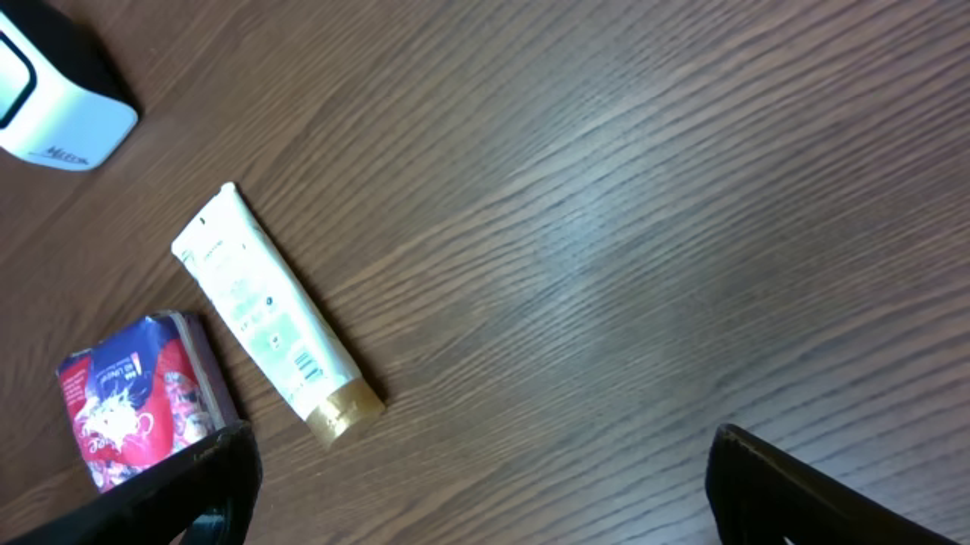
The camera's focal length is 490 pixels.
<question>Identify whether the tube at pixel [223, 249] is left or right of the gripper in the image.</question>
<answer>Left</answer>
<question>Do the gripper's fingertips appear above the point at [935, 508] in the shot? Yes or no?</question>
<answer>Yes</answer>
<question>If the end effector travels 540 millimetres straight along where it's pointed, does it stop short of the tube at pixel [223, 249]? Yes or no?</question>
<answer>No</answer>
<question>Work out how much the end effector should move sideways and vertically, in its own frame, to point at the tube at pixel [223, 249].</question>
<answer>Left by 195 millimetres, then down by 67 millimetres</answer>
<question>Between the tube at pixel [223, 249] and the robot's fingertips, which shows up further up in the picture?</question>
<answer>The tube at pixel [223, 249]</answer>
